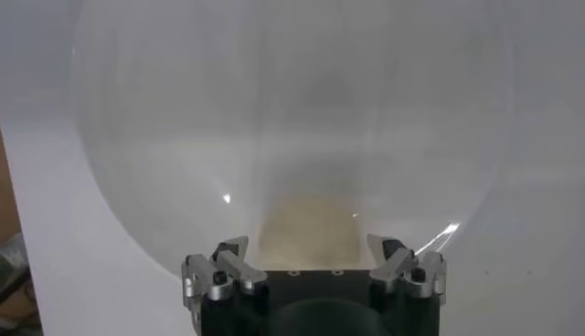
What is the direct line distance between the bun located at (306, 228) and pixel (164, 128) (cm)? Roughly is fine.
13 centimeters
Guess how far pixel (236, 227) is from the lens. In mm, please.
244 millimeters
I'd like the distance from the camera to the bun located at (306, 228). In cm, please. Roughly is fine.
24 centimeters
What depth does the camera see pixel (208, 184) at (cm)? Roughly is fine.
24 centimeters
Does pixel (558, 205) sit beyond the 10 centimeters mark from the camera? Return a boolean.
True
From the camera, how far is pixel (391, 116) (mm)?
233 millimeters
